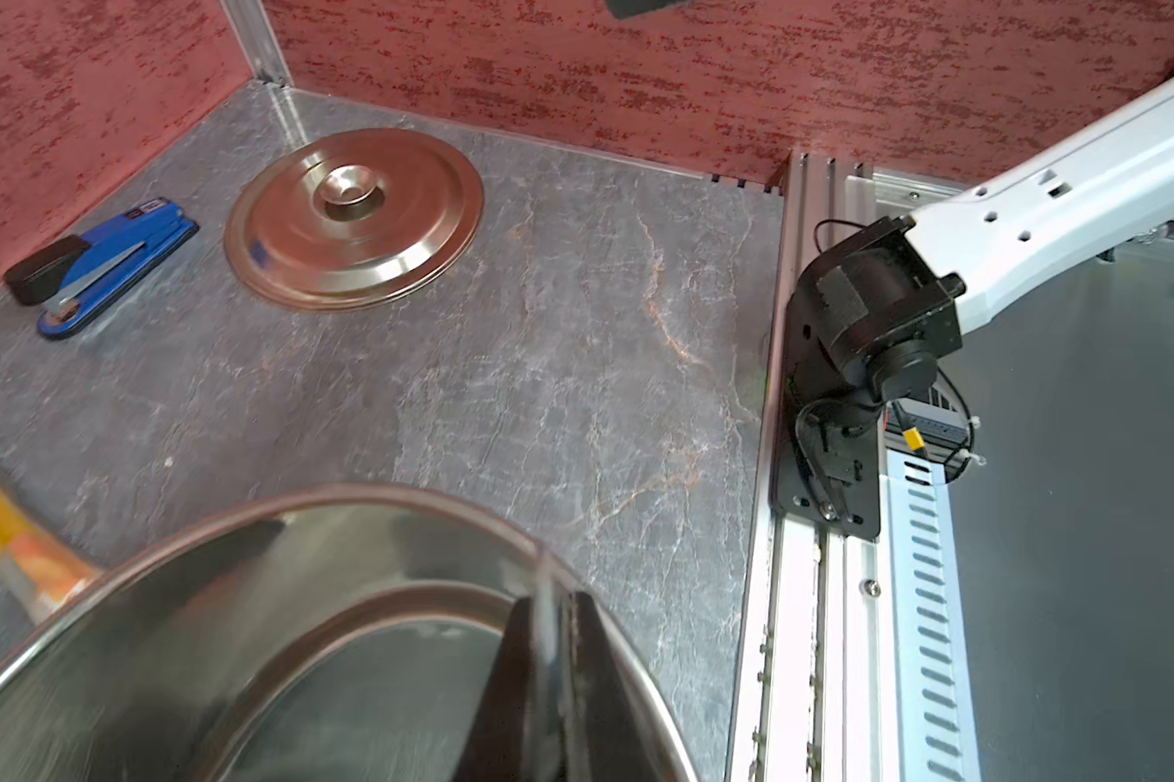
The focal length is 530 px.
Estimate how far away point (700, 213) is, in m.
0.56
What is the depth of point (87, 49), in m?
0.56
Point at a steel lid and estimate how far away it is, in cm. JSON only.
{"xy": [359, 213], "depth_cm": 53.1}
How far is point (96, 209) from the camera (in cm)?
56.8
